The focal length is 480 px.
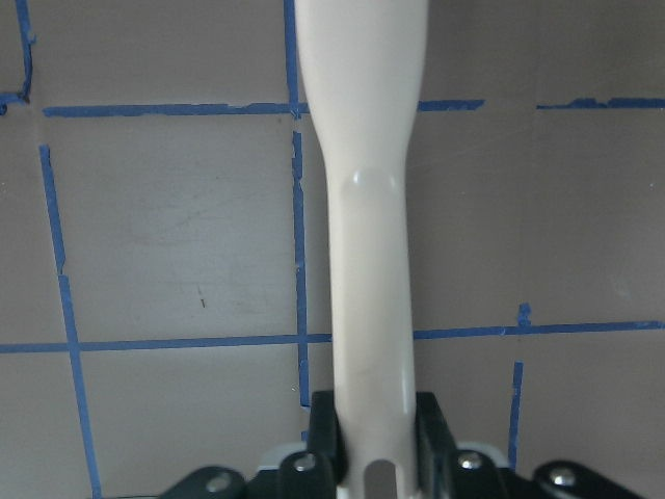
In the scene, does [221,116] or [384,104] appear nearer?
[384,104]

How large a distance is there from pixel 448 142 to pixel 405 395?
37.9 cm

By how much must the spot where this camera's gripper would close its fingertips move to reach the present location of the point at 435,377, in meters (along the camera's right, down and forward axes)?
(0.100, 0.084, 0.377)

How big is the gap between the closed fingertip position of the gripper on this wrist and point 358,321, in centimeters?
4.3

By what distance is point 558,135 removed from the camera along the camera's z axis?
48.0 cm

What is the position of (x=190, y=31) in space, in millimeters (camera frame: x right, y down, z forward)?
(-132, -201, 441)

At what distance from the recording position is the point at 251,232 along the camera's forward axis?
48.8 cm

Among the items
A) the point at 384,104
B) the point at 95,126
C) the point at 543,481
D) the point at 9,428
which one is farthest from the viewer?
the point at 9,428

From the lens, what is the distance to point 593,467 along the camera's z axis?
57.8 centimetres

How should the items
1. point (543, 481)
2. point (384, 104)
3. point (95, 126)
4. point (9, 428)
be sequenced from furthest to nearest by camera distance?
point (9, 428) > point (95, 126) > point (384, 104) > point (543, 481)

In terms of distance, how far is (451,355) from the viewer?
53.2 centimetres

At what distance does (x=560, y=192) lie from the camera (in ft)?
1.62

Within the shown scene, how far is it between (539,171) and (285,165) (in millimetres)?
256

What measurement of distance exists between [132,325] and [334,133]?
433 millimetres

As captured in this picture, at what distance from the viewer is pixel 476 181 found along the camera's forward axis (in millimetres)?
487

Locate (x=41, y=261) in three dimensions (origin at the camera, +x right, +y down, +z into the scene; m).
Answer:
(-0.296, 0.010, 0.484)

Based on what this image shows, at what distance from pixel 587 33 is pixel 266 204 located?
34.9 cm

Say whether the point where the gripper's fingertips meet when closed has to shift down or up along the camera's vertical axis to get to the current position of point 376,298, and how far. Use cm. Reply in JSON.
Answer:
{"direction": "up", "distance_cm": 4.4}

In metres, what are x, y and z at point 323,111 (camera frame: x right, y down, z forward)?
(-0.004, -0.042, 0.145)

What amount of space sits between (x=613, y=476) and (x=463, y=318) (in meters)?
0.29

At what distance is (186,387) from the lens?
1.721ft

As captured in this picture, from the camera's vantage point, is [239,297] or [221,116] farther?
[239,297]

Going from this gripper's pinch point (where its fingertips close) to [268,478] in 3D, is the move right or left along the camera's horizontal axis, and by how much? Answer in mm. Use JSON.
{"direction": "left", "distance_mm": 28}

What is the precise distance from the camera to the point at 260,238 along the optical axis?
49.0cm

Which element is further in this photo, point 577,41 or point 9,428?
point 9,428

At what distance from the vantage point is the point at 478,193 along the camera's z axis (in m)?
0.49

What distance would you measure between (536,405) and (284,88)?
1.456 ft
